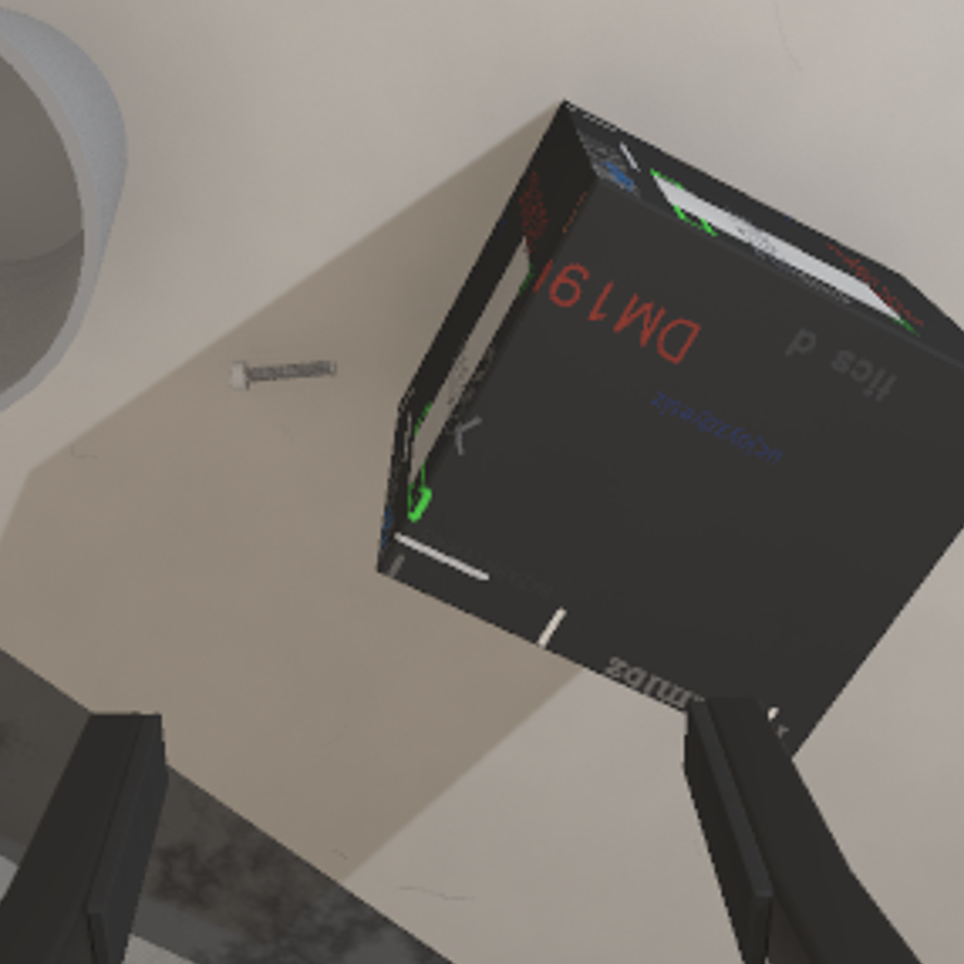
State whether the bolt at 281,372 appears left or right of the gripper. left
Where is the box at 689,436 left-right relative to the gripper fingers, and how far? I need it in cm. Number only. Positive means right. 5.0
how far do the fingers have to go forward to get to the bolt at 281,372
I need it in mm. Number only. 169
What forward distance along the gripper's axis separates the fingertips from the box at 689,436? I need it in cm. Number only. 8.2
